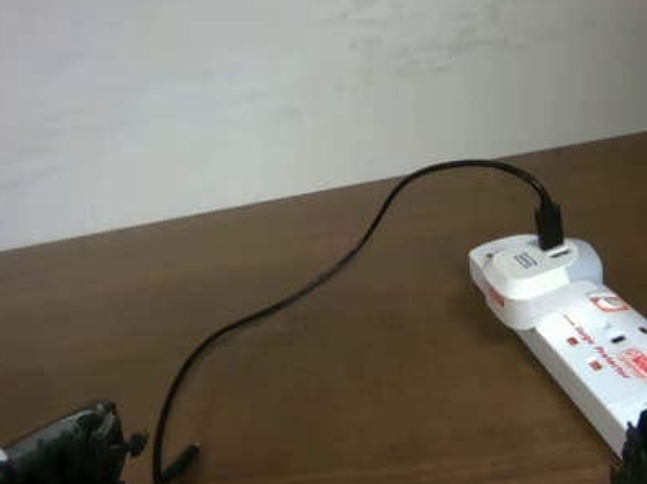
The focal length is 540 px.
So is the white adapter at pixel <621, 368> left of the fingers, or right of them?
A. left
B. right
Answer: B. right
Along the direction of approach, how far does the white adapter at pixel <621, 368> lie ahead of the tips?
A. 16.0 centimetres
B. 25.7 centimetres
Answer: A. 16.0 centimetres
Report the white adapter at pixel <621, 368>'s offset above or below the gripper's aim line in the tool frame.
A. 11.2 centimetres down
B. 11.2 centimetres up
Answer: A. 11.2 centimetres down
